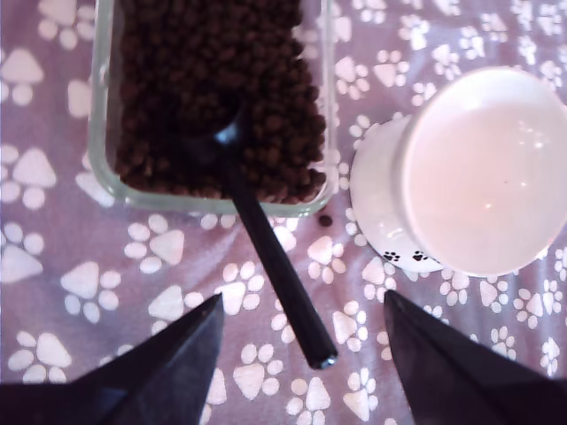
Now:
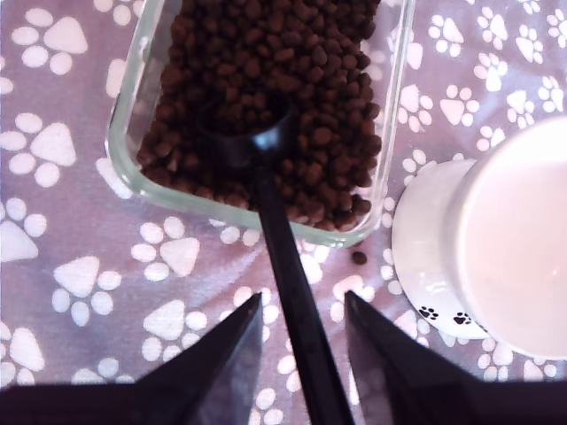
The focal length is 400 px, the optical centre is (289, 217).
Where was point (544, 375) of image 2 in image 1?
[498, 291]
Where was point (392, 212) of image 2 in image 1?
[347, 175]
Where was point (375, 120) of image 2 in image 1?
[316, 101]
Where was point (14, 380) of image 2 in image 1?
[46, 379]
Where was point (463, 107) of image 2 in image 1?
[395, 69]
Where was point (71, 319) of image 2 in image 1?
[85, 318]
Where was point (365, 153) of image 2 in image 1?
[313, 131]
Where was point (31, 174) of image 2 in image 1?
[19, 200]
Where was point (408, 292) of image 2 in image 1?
[372, 242]
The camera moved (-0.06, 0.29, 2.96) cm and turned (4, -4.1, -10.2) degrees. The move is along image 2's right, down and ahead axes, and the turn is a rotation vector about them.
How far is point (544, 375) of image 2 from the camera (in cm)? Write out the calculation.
Match in image 1: (498, 291)
Lens distortion: small
Corrected for the turn = (498, 291) rotated by (-4, 4.1, 10.2) degrees = (520, 365)
Parallax in x = 520 - 544 = -24 px
Pixels from centre = 520 - 289 = 231 px
Depth = (focal length · move right - pixels from centre · move ahead) / parallax = (400 · (-0.06) - 231 · 2.96) / (-24) = (-24 - 683.76) / (-24) = -707.76 / (-24) = 29.5 cm
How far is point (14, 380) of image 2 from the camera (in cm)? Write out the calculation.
Match in image 1: (46, 379)
Lens distortion: small
Corrected for the turn = (46, 379) rotated by (-4, 4.1, 10.2) degrees = (51, 362)
Parallax in x = 51 - 14 = 37 px
Pixels from centre = 51 - 289 = -238 px
Depth = (focal length · move right - pixels from centre · move ahead) / parallax = (400 · (-0.06) - (-238) · 2.96) / 37 = (-24 - (-704.48)) / 37 = 680.48 / 37 = 18.4 cm
